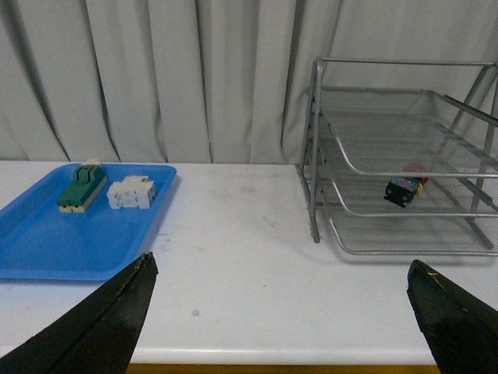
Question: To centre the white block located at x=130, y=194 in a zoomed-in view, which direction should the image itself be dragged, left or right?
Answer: right

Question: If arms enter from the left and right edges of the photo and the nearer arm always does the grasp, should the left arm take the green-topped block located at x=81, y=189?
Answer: yes

